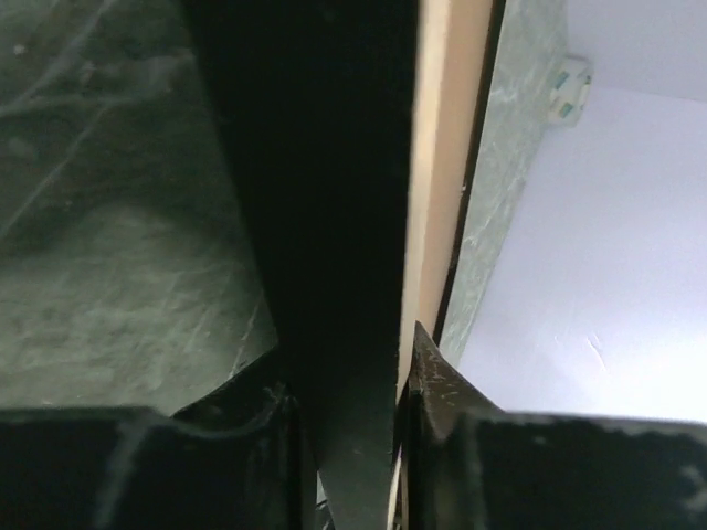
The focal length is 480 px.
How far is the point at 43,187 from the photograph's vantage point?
165 millimetres

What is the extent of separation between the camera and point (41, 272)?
17.3cm

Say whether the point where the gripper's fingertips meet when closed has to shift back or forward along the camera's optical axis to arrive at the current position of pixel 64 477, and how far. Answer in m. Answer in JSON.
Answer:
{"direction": "back", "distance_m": 0.117}

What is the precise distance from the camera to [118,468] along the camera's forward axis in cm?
3.2

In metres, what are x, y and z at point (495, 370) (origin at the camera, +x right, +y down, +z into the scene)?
(0.255, 0.189, 0.836)

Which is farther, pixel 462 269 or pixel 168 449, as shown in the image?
pixel 462 269

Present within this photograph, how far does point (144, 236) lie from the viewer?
0.203m

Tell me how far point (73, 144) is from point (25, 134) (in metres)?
0.015

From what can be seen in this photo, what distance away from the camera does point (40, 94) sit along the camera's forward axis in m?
0.155

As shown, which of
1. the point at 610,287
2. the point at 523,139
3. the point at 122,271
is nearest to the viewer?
the point at 122,271

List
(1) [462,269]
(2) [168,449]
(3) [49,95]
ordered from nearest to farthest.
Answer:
(2) [168,449] < (3) [49,95] < (1) [462,269]

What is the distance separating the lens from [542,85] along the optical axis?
70.9cm

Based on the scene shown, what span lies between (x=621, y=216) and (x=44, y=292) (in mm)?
848

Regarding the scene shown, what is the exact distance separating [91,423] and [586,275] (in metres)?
0.874

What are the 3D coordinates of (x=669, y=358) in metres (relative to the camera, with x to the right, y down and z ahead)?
(0.507, 0.149, 0.723)

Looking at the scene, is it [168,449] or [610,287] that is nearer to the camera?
[168,449]

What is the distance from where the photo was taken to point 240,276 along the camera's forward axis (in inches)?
10.34

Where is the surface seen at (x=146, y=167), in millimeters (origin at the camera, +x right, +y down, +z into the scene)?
(-82, -39, 195)

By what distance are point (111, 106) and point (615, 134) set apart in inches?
34.43

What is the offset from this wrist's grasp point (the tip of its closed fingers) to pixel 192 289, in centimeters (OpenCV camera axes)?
(-8.1, -0.6, 8.6)

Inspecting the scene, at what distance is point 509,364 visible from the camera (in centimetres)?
82.7

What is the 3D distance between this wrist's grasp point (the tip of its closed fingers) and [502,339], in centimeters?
74.9

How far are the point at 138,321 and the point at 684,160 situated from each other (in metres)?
0.881

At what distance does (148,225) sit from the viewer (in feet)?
0.668

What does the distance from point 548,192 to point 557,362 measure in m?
0.307

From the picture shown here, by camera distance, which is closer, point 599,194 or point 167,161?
point 167,161

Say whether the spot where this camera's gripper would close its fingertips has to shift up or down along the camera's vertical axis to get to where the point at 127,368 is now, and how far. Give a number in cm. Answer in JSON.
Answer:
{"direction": "down", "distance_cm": 2.8}
